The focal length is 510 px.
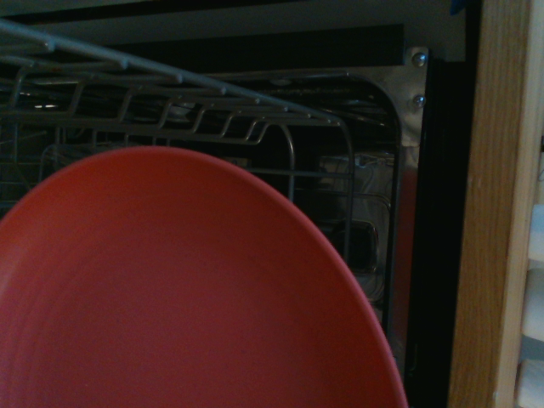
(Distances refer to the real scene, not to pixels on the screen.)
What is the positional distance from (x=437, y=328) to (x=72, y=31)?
37.9 centimetres

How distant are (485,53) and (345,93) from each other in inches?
4.36

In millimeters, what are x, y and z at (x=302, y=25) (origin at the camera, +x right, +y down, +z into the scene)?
(20, -120, 357)

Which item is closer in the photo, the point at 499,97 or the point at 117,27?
the point at 499,97

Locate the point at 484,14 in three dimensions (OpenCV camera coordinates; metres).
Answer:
(0.116, -0.102, 0.286)

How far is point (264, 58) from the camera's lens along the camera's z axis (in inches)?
14.72

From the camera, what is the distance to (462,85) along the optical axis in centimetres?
31.8

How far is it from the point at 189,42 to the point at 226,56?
0.116ft

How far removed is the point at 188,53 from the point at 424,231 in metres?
0.22

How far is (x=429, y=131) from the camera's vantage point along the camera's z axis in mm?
330

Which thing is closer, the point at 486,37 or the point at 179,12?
the point at 486,37

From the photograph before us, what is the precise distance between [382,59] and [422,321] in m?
0.18

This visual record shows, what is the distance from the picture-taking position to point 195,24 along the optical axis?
393mm

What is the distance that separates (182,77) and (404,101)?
6.52 inches

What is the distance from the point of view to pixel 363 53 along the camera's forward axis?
0.34m

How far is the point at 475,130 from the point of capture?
292 millimetres

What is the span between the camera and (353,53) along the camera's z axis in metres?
0.34

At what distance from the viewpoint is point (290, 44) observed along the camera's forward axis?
36.2cm

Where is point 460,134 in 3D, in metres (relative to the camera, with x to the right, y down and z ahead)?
(0.115, -0.040, 0.320)

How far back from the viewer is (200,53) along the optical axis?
39.7 cm

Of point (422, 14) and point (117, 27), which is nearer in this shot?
point (422, 14)
